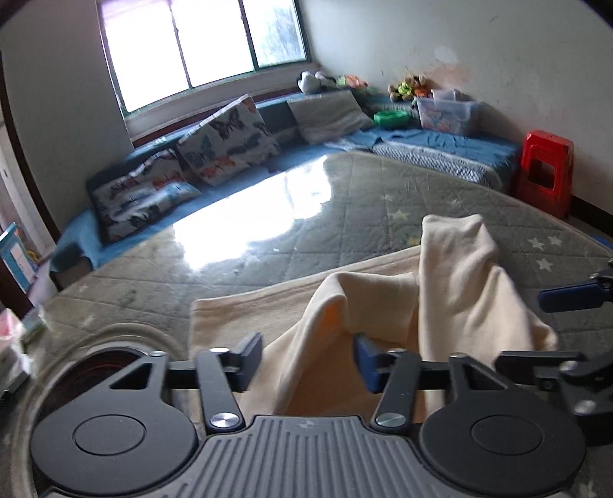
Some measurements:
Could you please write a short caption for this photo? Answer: A robot gripper reaches toward a crumpled beige cloth on a grey covered table in a room with a window.
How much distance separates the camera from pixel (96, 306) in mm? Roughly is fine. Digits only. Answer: 316
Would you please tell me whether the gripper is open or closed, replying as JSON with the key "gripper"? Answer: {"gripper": "open"}
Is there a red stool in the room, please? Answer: Yes, there is.
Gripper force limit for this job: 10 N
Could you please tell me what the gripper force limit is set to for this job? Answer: 10 N
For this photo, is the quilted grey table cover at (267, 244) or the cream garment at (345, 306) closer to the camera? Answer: cream garment
